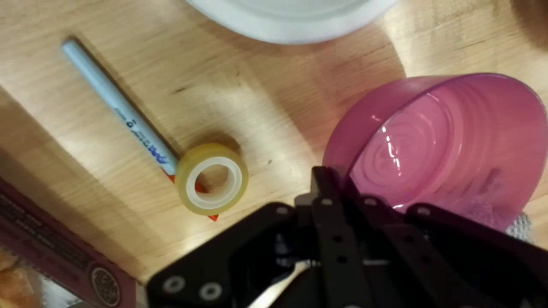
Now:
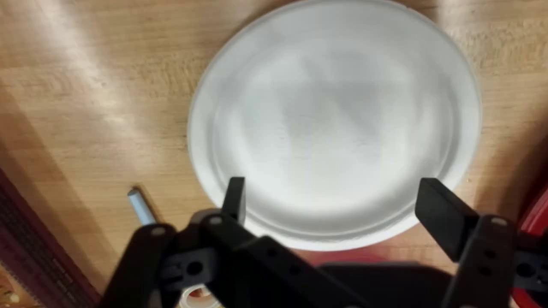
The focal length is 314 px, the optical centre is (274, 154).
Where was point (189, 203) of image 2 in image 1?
[150, 44]
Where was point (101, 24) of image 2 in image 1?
out of view
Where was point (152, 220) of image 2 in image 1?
[110, 85]
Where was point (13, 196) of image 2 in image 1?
out of view
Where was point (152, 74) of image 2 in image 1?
out of view
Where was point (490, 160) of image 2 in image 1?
out of view
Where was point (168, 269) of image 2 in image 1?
on the gripper
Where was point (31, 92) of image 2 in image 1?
out of view
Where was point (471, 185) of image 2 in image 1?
out of view
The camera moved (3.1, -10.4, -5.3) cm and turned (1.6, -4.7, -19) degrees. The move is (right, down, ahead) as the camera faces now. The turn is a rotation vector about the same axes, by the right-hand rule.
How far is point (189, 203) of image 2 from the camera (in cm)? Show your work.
Match in image 1: (150, 44)
Lens distortion: small
Without the rotation = (150, 44) rotated by (-1.6, 4.7, 19) degrees = (219, 27)
Disparity in y = 27 - 203 = -176 px
Pixels from centre = 27 - 154 = -127 px
Depth = (focal length * move down - pixels from centre * move ahead) / disparity = (314 * (-10.4) - (-127) * (-5.3)) / (-176) = (-3265.6 - 673.1) / (-176) = -3938.7 / (-176) = 22.4 cm
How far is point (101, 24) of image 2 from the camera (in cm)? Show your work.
Match in image 1: out of view, so can't triangulate
Depth by eye ≈ 16.0 cm
